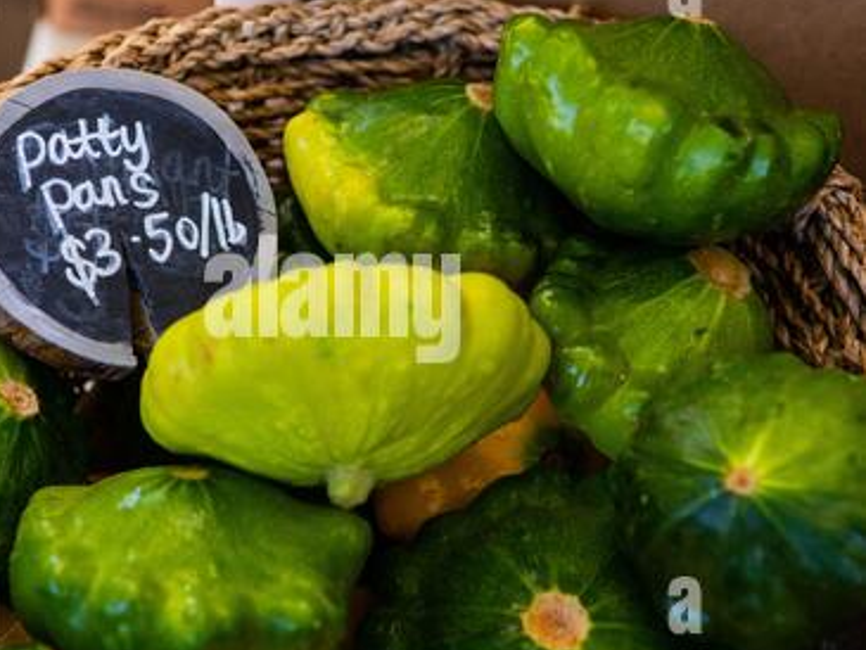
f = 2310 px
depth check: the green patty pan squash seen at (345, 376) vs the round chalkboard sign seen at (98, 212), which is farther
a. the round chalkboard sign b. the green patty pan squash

a

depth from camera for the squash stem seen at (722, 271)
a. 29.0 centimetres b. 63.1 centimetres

b

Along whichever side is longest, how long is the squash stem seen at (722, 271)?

1.9 centimetres

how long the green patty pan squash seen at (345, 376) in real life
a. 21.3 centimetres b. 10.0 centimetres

b

